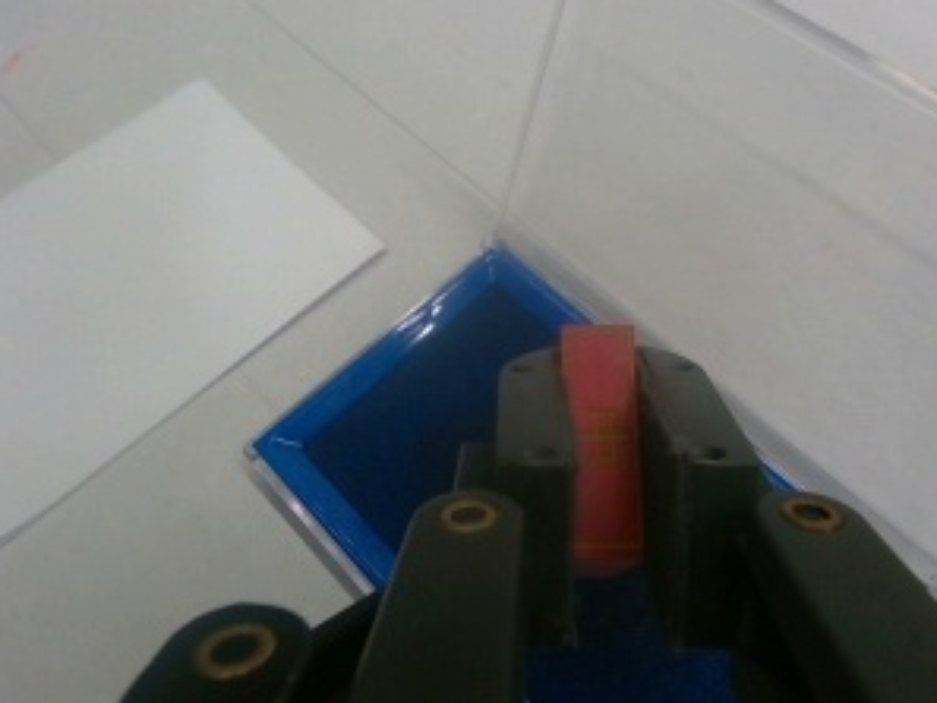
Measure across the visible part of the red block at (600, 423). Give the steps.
True size ≈ 3.8 cm
Edge pixels: (597, 325), (607, 573)
Size in pixels = √((607 − 597)² + (573 − 325)²) = 248 px
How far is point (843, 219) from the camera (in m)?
0.211
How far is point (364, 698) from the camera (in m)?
0.049
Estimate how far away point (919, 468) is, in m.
0.175
